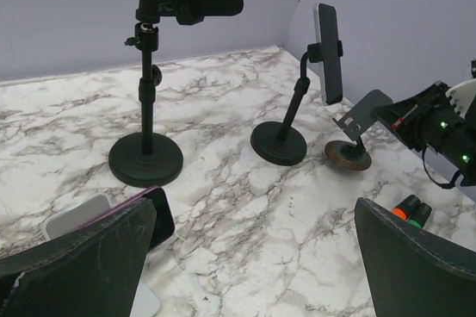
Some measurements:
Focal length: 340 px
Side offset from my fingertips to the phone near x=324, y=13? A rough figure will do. It comes to 9 centimeters to the right.
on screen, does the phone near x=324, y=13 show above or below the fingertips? The phone near x=324, y=13 appears above the fingertips in the 2D image.
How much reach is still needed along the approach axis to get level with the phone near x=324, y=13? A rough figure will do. 39 centimeters or so.
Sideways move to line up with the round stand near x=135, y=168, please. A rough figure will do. Approximately 19 centimeters to the left.
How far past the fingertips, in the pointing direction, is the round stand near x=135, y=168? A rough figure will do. Looks like 24 centimeters.
